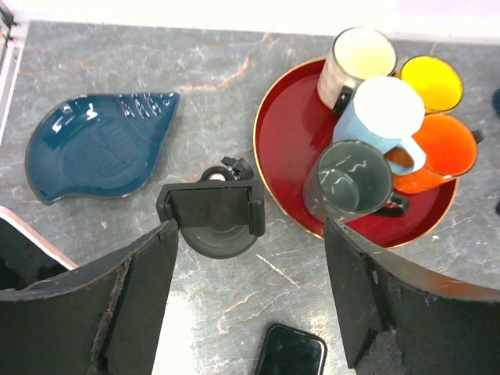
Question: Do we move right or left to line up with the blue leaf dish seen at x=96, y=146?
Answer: Left

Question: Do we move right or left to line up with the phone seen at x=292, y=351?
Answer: Right

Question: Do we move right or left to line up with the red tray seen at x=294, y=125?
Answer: Right

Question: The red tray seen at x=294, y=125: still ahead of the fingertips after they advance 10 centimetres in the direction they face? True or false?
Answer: True

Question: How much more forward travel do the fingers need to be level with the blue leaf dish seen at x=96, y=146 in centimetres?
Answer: 22.2 centimetres

